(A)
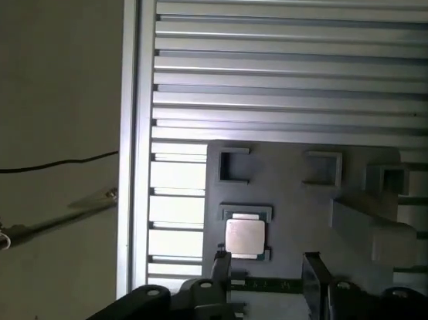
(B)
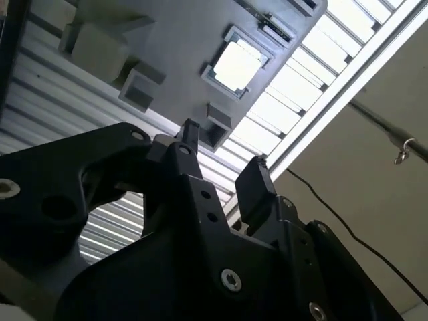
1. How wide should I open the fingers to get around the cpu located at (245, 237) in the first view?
~1.7 inches
